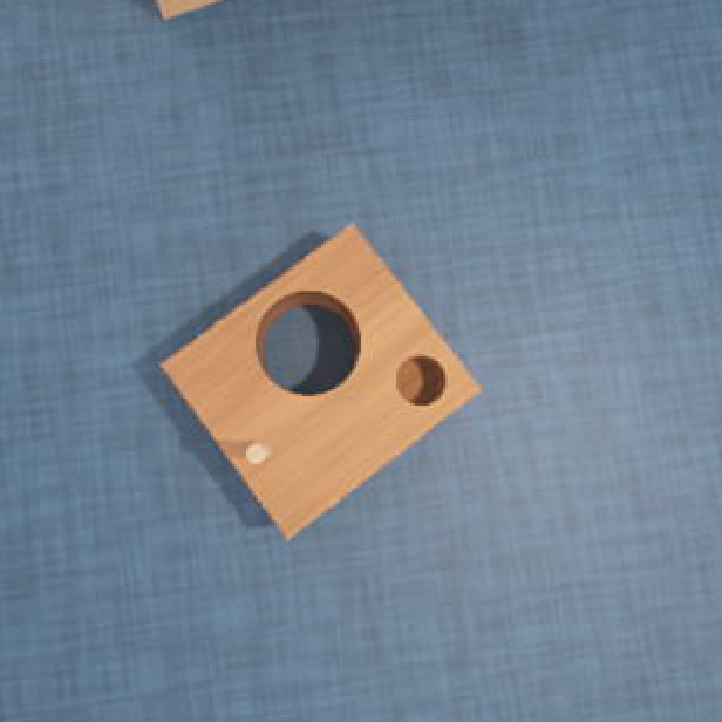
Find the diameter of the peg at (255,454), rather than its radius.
0.5 centimetres
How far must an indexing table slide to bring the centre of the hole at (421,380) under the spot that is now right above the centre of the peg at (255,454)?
5.0 centimetres
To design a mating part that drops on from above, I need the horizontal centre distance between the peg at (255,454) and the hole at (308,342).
3.4 centimetres
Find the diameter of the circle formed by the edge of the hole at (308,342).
3.1 centimetres
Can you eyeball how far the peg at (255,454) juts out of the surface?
2.6 centimetres
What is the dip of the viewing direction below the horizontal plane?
86 degrees
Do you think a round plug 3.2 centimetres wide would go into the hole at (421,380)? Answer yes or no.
no
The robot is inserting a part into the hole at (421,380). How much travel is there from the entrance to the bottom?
1.6 centimetres
